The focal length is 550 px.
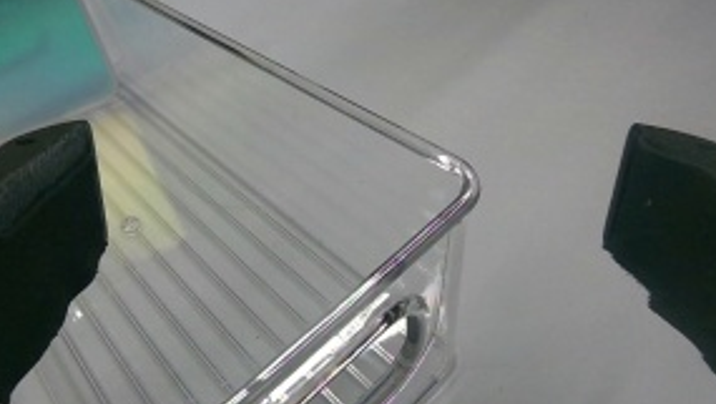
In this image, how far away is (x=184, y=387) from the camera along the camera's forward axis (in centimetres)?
16.9

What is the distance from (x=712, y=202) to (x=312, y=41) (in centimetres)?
25.7

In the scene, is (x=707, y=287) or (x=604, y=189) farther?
(x=604, y=189)

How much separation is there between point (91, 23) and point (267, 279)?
0.161 metres

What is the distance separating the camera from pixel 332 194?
22.0cm

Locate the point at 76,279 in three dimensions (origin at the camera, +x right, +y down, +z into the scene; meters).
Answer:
(-0.044, 0.012, 0.083)

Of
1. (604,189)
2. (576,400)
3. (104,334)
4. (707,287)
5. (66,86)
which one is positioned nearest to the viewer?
(707,287)

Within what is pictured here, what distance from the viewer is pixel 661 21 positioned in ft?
0.927

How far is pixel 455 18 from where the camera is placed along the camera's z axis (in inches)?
11.95

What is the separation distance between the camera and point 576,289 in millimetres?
182

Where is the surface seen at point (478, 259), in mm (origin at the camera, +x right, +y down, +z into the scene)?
(41, 20, 193)

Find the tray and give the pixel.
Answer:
(438, 176)

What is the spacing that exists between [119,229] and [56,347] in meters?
0.052

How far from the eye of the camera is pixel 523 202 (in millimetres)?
209

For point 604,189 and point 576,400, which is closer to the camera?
point 576,400

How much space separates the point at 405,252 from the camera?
0.361ft

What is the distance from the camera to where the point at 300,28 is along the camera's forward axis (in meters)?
0.312

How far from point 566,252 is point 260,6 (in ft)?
0.797
